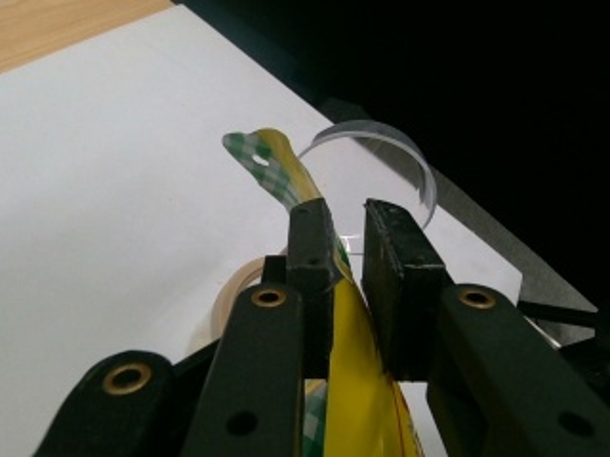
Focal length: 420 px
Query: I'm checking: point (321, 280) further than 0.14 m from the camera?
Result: No.
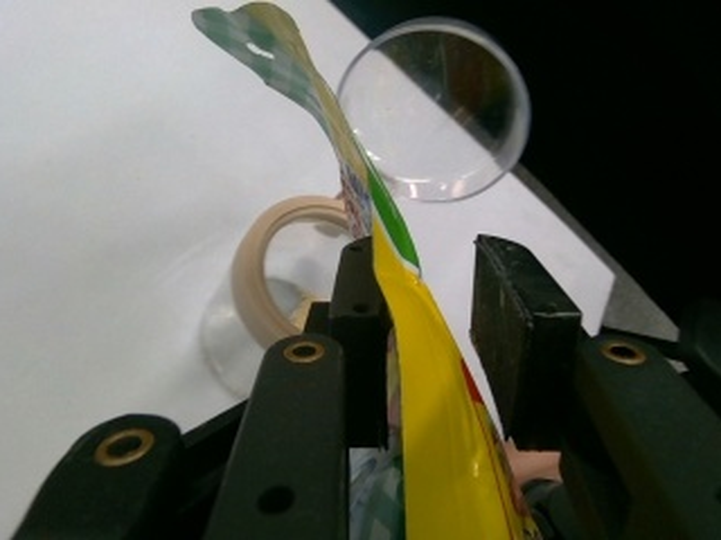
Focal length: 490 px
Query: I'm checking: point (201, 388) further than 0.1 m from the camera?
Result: Yes.
